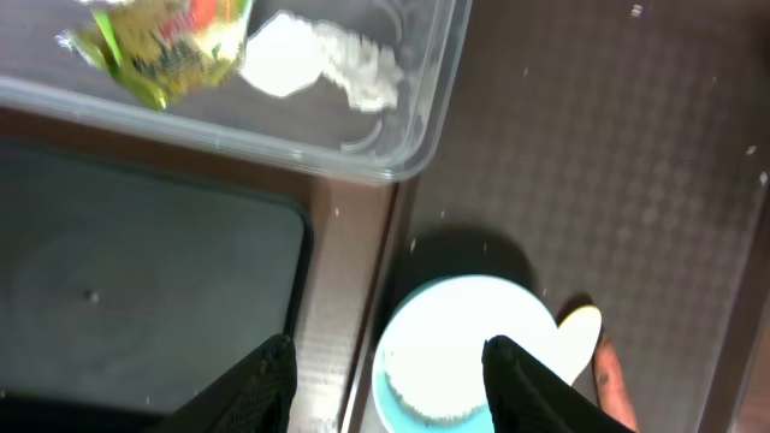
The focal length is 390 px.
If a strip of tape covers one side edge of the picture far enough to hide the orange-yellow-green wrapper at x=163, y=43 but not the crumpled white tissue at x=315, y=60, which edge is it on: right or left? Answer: left
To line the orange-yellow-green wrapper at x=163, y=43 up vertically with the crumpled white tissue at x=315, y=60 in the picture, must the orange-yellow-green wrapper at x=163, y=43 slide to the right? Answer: yes
